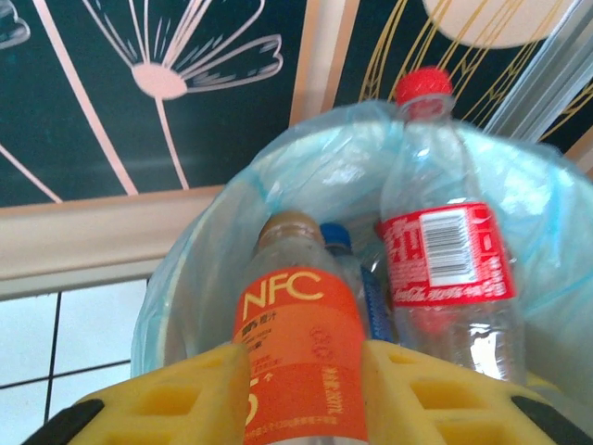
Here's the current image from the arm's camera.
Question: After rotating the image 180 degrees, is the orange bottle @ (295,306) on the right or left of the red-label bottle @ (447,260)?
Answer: right

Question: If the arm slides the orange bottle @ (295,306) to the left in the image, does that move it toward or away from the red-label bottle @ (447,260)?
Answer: away from

